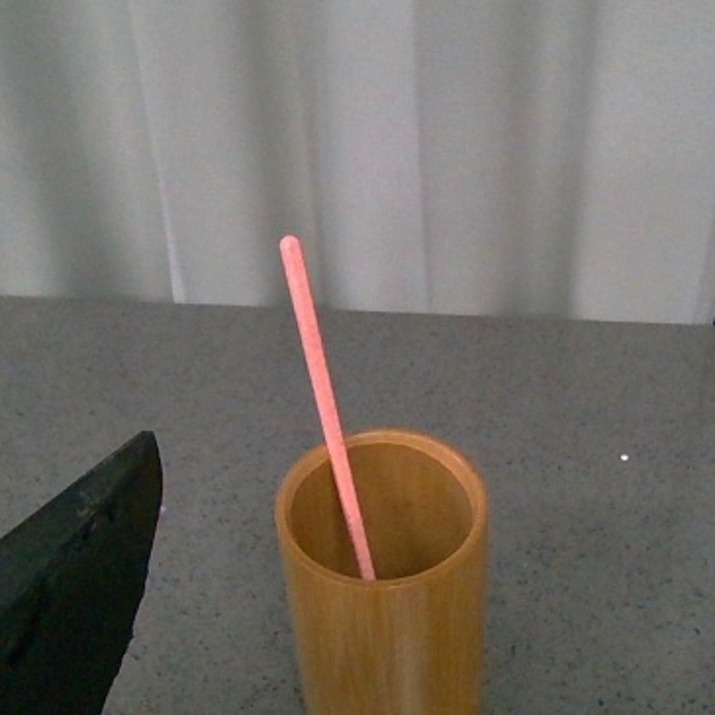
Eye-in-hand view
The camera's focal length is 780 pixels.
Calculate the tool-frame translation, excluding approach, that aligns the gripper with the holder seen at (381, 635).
Left: 1.6 cm, down: 17.0 cm.
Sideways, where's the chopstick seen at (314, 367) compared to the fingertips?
Left: 4.3 cm.
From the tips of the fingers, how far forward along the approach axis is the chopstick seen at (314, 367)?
About 17.3 cm.
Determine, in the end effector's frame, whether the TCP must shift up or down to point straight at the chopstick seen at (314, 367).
Down.
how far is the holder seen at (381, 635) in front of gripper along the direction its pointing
About 9.4 cm.
